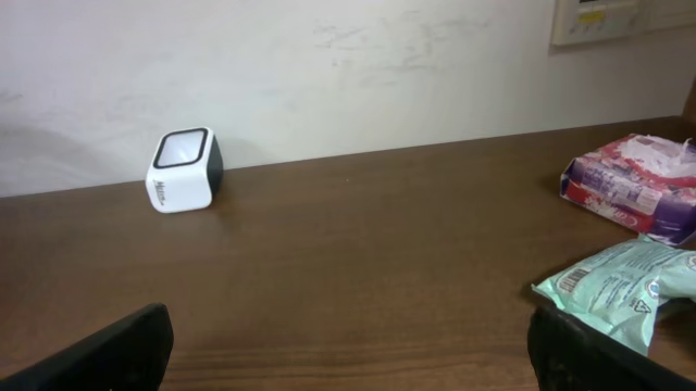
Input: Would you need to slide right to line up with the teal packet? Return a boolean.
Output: True
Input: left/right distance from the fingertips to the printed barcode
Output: The arm's lateral step to align the jaws with the printed barcode is 17.4 cm to the right.
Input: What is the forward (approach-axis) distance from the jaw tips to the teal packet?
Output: The forward distance from the fingertips along the gripper's pointing direction to the teal packet is 12.9 cm.
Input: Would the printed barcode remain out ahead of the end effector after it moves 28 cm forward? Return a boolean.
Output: False
